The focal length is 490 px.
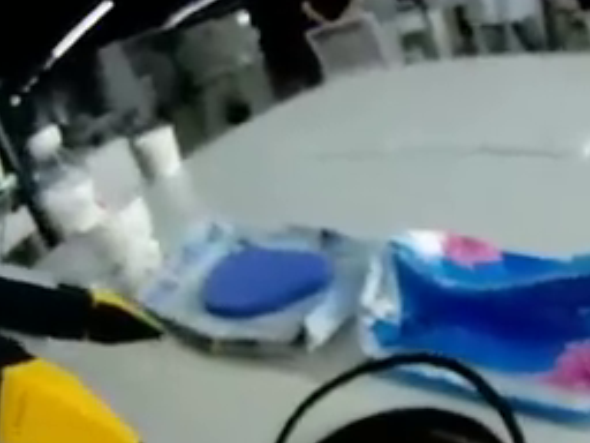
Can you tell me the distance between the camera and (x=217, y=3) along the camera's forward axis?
461.6 cm

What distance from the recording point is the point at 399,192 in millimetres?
424

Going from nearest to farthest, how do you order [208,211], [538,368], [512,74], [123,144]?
[538,368], [208,211], [512,74], [123,144]

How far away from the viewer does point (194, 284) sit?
0.394m

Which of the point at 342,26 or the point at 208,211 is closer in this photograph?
the point at 208,211

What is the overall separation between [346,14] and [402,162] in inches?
115.77

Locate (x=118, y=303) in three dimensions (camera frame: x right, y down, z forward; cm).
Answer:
(-10.1, 4.1, 26.4)

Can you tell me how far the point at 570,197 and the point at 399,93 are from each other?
54.7 cm

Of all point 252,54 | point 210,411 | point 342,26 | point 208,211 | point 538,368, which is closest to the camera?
point 538,368

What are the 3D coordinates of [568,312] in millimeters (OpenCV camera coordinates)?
(123, 37, 194)

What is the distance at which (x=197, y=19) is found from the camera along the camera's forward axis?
4703mm

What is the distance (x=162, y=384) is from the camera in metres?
0.293

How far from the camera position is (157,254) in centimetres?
42.8

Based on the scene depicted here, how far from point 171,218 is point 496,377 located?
49.7 cm

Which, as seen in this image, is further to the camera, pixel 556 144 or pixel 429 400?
pixel 556 144

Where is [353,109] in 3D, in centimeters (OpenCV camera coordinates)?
(9.3, -19.4, 82.2)

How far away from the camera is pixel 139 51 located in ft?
15.793

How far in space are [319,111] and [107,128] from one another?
451.9 centimetres

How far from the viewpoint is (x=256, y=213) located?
0.503 metres

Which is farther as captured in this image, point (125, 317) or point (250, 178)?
point (250, 178)

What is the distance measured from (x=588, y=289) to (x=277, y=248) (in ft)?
0.803

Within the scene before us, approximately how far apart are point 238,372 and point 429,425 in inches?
5.18

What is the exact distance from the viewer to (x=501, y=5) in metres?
2.365
